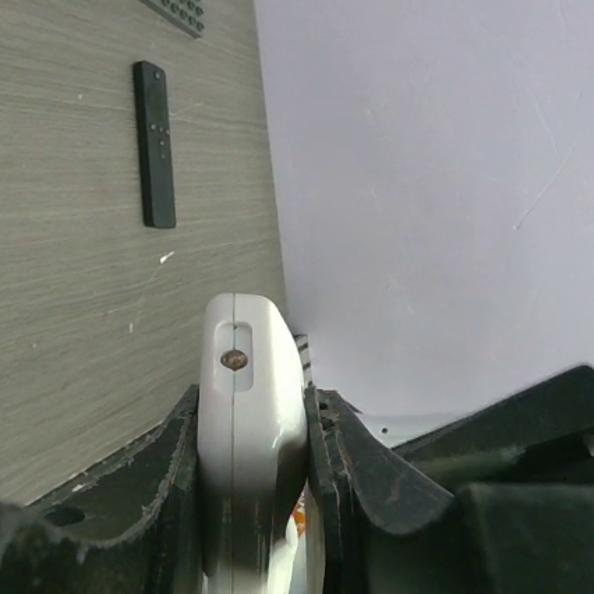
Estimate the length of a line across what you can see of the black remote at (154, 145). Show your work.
Physical size ~ 15.1 cm
Edges: (148, 62), (160, 228)
Apparent size = sqrt((160 - 148)**2 + (228 - 62)**2) = 166 px
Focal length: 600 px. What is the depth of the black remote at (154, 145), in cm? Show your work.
Depth = focal length * physical size / apparent size = 600 * 15.1 / 166 = 54.6 cm
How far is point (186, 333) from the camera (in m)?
0.612
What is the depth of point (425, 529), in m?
0.042
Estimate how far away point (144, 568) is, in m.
0.061
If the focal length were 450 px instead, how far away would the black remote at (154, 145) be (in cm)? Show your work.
Depth = focal length * physical size / apparent size = 450 * 15.1 / 166 = 40.9 cm
